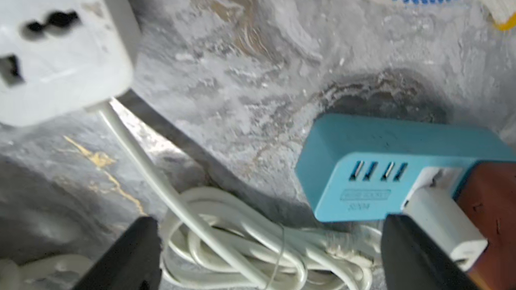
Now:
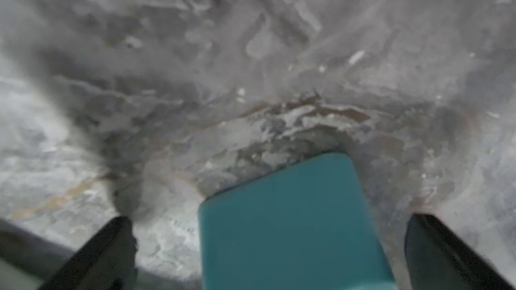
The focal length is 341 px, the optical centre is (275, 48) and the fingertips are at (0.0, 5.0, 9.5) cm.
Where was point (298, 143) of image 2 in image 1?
[337, 108]
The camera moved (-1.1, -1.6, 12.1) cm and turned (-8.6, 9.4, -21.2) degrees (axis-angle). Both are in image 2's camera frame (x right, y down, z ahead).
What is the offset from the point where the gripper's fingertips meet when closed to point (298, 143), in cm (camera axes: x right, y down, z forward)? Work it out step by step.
Same point in image 1: (337, 108)
Lens distortion: small
Without the rotation = (337, 108) rotated by (8.6, -9.4, 21.2) degrees = (265, 64)
Disparity in y = 64 - 143 = -79 px
Pixels from centre = 64 - 48 = 16 px
Depth = (focal length × move down - pixels from centre × move ahead) / disparity = (341 × (-1.6) - 16 × 12.1) / (-79) = (-545.6 - 193.6) / (-79) = -739.2 / (-79) = 9.4 cm
Right of the camera = (x - centre x) × depth / focal length = (298 - 275) × 9.4 / 341 = 0.6 cm
Down from the camera = (y - centre y) × depth / focal length = (143 - 48) × 9.4 / 341 = 2.6 cm
From the fingertips = (right, down, depth) - fingertips = (0.6, 2.6, 9.4) - (0.0, 5.0, 9.5) = (0.6, -2.4, -0.1) cm
Between the fingers? no
